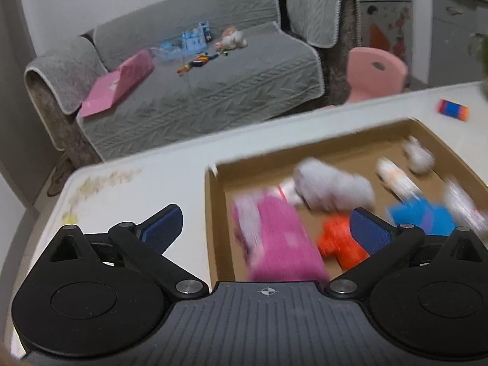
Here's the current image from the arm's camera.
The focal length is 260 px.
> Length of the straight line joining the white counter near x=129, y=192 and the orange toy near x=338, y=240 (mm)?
346 millimeters
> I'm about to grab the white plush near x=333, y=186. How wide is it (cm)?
5.1 centimeters
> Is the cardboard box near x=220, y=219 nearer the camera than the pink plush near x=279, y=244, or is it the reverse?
the pink plush
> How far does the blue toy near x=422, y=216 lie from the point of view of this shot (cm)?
22.5 centimeters
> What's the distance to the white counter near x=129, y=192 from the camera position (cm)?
40.1 centimeters
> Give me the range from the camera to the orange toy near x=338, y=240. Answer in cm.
24.2 centimeters
